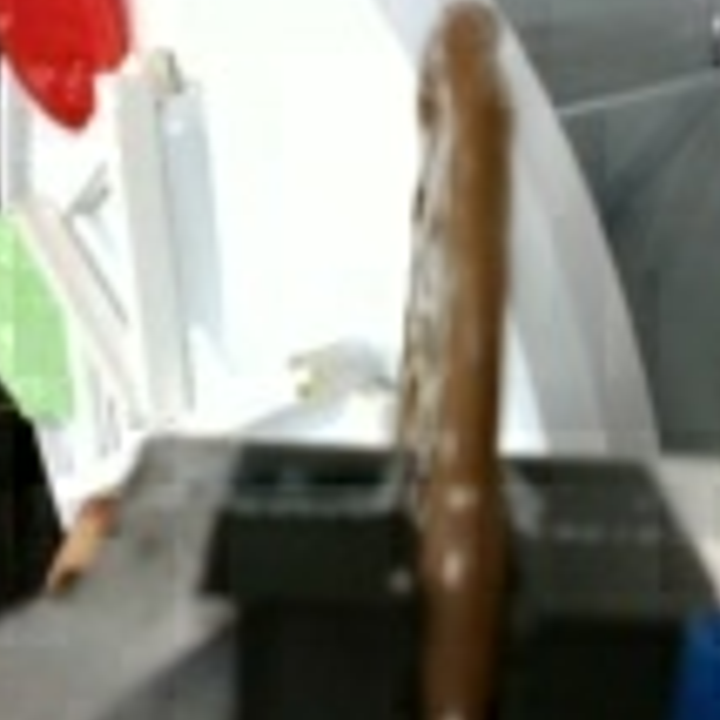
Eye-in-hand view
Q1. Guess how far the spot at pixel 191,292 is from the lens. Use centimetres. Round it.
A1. 24 centimetres

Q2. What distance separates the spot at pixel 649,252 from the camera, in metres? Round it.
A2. 0.23 metres

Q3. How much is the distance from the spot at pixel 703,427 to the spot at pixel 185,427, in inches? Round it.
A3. 5 inches

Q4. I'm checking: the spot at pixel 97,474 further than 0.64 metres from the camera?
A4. no

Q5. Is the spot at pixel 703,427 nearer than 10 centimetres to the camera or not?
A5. no

